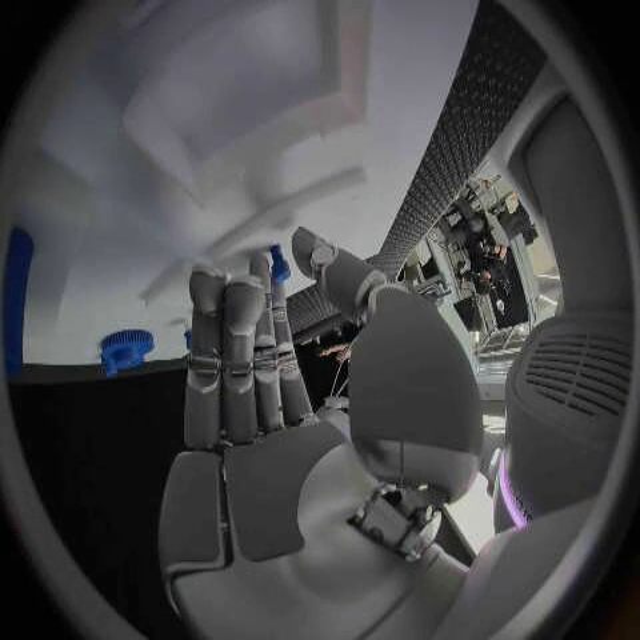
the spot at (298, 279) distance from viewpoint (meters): 0.211
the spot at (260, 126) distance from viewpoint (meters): 0.051
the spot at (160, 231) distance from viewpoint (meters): 0.066
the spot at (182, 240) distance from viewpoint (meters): 0.079
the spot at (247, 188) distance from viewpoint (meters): 0.073
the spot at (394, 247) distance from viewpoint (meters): 0.260
